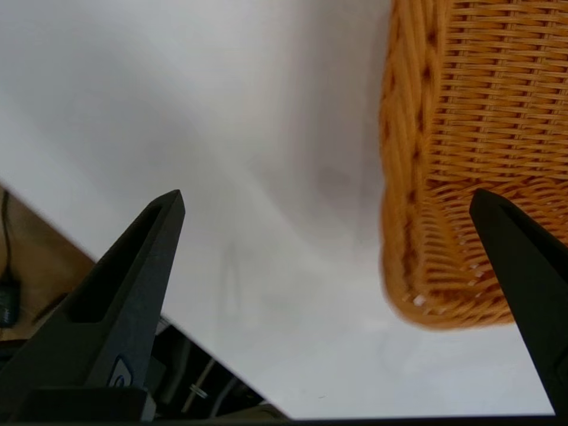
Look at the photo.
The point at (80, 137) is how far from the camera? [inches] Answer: Its depth is about 7.3 inches.
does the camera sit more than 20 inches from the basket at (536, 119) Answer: no
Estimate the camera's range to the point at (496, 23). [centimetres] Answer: Its depth is about 20.1 centimetres.
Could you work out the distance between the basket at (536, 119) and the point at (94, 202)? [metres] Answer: Straight line: 0.257 metres.
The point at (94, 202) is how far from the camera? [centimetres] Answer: Roughly 19.7 centimetres.
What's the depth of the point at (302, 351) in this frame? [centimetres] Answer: That's 25.6 centimetres.
